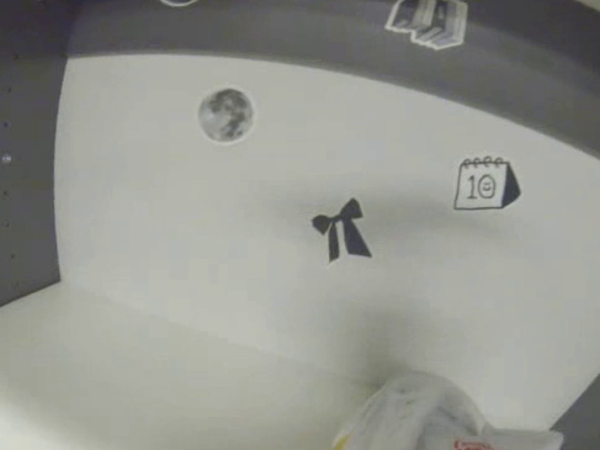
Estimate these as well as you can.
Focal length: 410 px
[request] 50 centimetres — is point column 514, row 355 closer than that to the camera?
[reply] yes
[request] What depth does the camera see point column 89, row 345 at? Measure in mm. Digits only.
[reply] 250
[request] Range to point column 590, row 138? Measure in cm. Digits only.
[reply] 19
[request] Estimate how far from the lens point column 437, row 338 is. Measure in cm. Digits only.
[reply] 26
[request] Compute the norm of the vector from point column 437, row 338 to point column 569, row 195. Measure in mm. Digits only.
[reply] 146
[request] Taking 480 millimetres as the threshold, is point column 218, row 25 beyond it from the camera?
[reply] no
